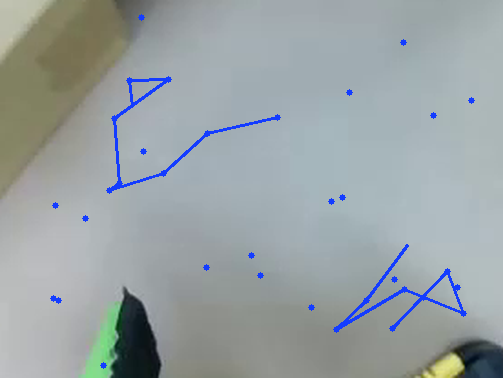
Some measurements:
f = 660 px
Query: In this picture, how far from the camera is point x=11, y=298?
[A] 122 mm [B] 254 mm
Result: B
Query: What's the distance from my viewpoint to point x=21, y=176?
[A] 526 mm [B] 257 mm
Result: B
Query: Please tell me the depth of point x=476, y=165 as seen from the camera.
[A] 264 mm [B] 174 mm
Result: A
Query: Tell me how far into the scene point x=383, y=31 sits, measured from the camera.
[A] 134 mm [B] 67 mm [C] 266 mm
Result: C
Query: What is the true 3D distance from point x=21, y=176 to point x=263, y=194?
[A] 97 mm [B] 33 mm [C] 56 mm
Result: A
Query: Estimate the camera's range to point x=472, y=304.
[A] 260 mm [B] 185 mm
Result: A
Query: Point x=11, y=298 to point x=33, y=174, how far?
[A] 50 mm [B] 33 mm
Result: A
